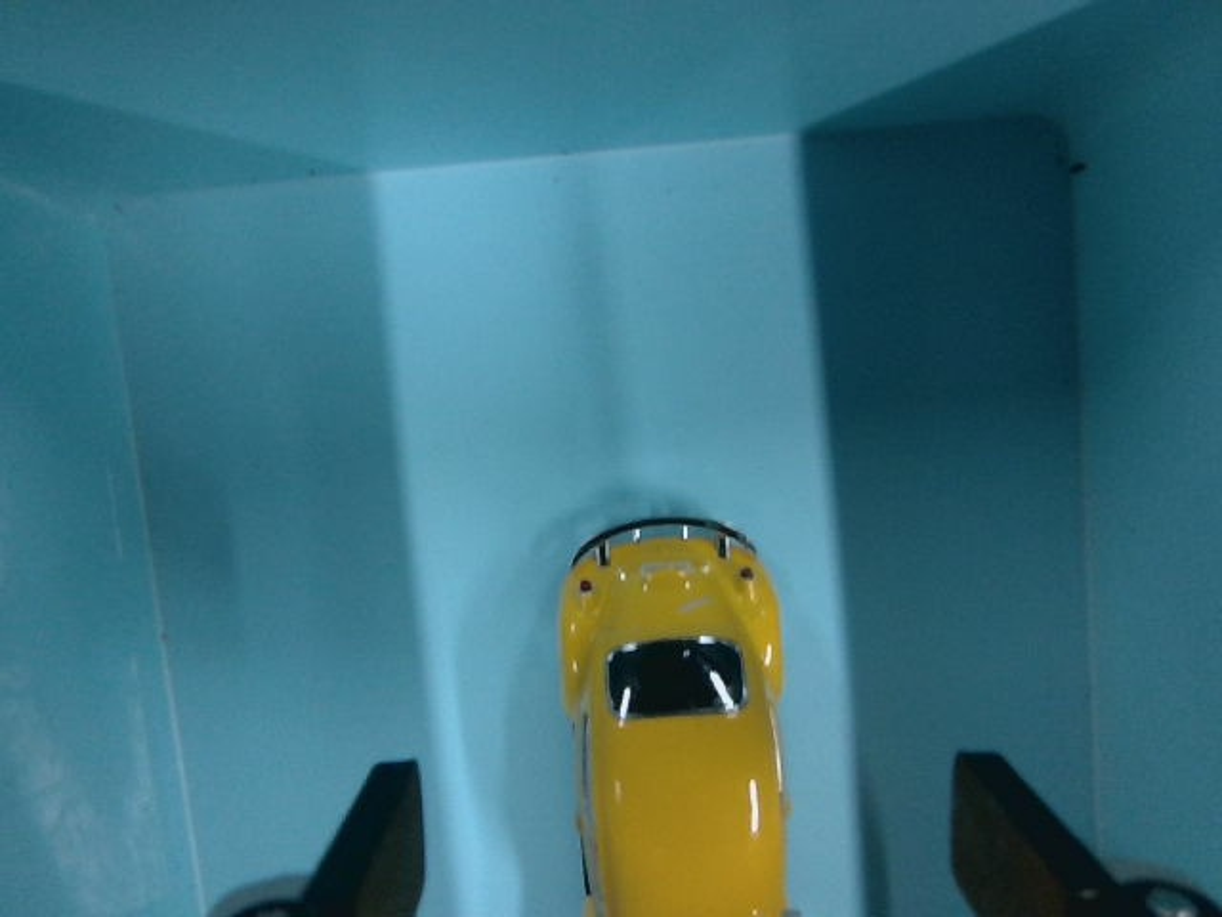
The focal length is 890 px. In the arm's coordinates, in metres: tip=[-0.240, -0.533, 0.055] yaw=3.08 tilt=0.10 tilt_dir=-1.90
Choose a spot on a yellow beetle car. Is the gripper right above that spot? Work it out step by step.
Yellow beetle car: pixel (673, 663)
Where the gripper would land: (679, 774)
Error right in the image ≈ 0.000 m
Error up in the image ≈ 0.018 m
Image right, in the arm's axes = (cos(yaw), sin(yaw)) = (cos(3.08), sin(3.08)) = (-0.998, 0.062)
Image up, in the arm's axes = (-sin(yaw), cos(yaw)) = (-0.062, -0.998)
Move = error right × image right + error up × image up = 0.000 × (-0.998, 0.062) + 0.018 × (-0.062, -0.998) = (-0.001, -0.018) m
Target = tip + move = (-0.240, -0.533) + (-0.001, -0.018) = (-0.241, -0.551) m
Distance to move = √((-0.001)² + (-0.018)²) = 0.018 m
Lined up (within 0.02 m)? 0.018 < 0.02, so yes
